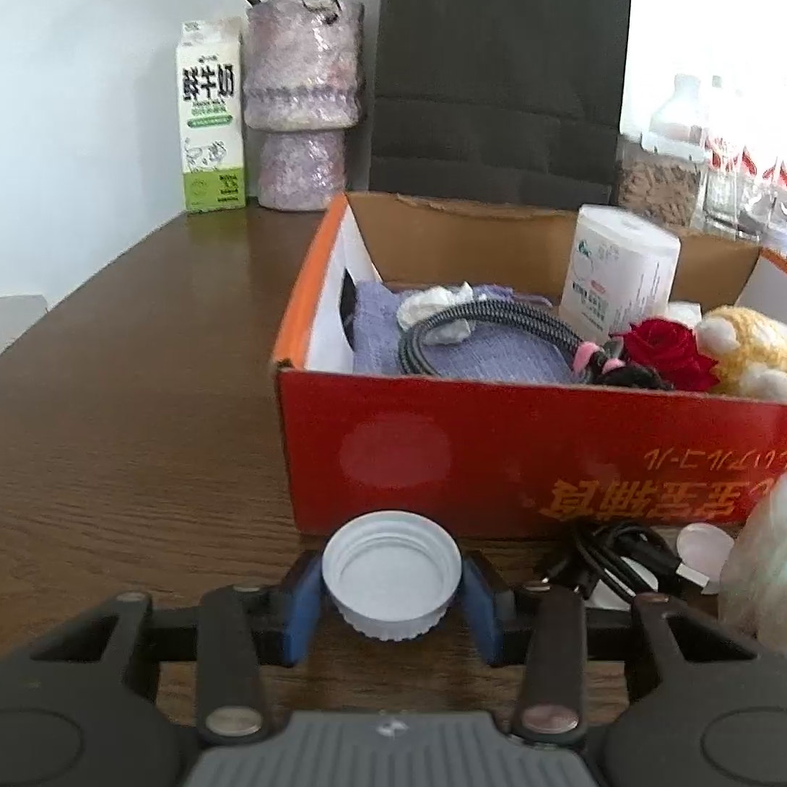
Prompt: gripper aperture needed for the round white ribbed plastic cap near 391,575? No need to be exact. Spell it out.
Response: four centimetres

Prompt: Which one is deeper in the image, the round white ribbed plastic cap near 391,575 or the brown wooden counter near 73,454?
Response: the brown wooden counter

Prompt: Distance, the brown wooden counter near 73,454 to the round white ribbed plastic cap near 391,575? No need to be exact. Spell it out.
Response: eighteen centimetres

